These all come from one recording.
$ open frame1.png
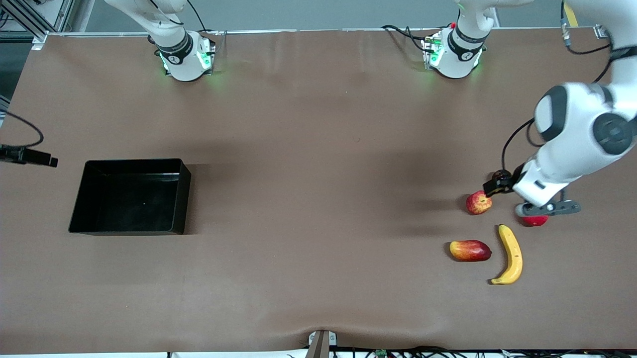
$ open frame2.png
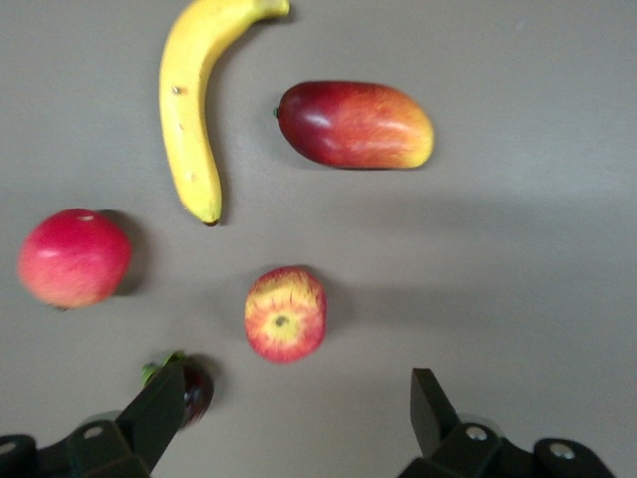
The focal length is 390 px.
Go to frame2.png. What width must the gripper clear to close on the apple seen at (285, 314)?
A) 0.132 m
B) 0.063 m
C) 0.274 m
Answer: B) 0.063 m
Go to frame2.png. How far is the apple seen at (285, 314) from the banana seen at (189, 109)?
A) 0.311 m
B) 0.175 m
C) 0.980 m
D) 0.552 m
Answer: B) 0.175 m
